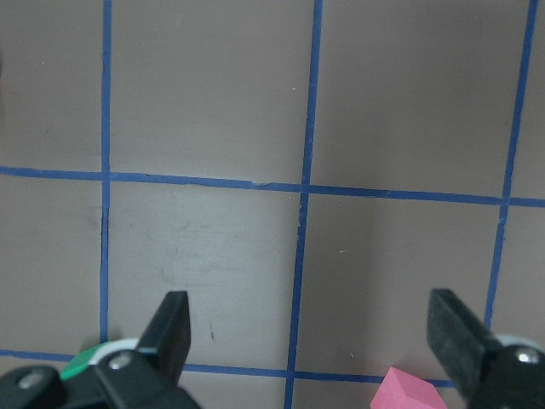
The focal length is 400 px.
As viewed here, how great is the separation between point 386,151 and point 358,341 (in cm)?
23.8

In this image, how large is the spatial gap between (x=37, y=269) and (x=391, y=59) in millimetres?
497

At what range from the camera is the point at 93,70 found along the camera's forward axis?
461 millimetres

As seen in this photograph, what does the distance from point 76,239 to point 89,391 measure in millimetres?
442

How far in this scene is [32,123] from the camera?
1.542ft

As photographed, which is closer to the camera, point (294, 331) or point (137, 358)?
point (137, 358)

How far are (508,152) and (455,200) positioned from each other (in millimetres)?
82

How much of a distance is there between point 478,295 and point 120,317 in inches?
17.53

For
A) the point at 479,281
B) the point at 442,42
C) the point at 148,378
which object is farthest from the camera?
the point at 479,281

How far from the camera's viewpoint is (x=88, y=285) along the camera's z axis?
495 mm

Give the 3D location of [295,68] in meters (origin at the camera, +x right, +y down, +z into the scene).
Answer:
(0.018, -0.154, 0.458)

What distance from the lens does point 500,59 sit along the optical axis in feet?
1.49

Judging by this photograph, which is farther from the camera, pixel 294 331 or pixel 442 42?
pixel 294 331

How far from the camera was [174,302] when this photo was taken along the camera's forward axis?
13.3 cm

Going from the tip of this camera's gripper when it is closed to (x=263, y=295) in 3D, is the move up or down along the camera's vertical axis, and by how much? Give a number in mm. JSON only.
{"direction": "down", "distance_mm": 76}

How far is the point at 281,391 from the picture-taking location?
1.672 ft

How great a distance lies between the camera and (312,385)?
0.51 m

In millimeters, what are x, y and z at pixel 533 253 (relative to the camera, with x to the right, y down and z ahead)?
(308, 61, 481)

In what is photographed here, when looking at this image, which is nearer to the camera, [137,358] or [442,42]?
[137,358]

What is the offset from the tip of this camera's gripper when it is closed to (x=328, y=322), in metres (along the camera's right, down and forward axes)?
(0.049, 0.111, 0.338)

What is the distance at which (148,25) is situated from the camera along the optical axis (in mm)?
454

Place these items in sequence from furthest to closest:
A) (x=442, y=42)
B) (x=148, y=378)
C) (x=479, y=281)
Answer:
(x=479, y=281) → (x=442, y=42) → (x=148, y=378)

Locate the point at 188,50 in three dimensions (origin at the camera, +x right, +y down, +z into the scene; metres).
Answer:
(-0.104, -0.175, 0.457)

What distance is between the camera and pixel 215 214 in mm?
481

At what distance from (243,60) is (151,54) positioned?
106mm

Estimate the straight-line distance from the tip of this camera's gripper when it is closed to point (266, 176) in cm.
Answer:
32.4

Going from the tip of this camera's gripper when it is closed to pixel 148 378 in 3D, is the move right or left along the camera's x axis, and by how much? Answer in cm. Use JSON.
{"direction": "left", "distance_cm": 4.1}
